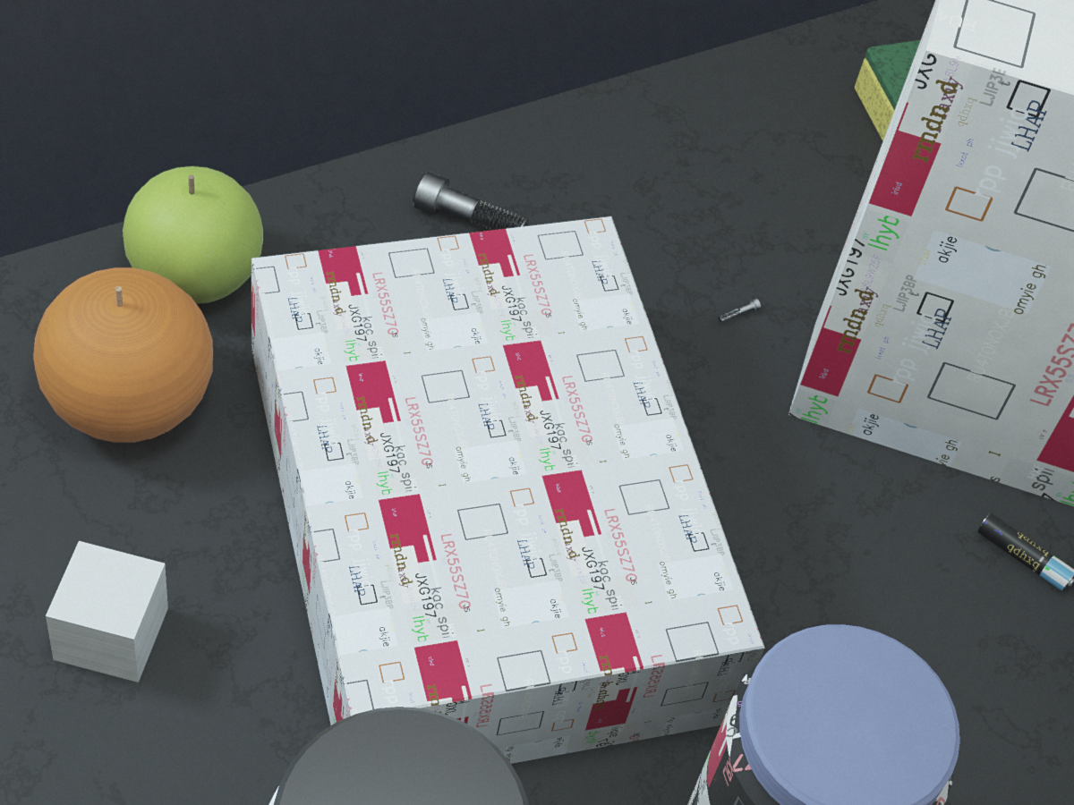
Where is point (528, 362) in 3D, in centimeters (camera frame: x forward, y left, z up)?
(80.4, 0.3, 1.6)

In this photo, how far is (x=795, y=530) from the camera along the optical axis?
84.8 centimetres

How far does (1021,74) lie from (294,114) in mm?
691

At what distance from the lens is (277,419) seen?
0.805 m

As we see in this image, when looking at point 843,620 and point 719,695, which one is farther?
point 843,620

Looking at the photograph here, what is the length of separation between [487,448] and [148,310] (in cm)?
15.0

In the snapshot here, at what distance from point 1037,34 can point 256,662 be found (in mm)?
384

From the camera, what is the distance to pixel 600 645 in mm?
730

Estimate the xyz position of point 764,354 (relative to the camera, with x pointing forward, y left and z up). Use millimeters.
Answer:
(904, -105, 22)

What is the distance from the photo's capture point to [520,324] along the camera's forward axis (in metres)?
0.816

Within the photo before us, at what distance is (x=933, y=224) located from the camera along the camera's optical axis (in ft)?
2.515

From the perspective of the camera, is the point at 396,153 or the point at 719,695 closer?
the point at 719,695

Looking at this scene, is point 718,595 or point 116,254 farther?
point 116,254

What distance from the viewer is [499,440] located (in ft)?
2.558

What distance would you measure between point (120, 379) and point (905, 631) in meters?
0.341

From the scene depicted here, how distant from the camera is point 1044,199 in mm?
740

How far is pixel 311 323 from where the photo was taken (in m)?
0.803
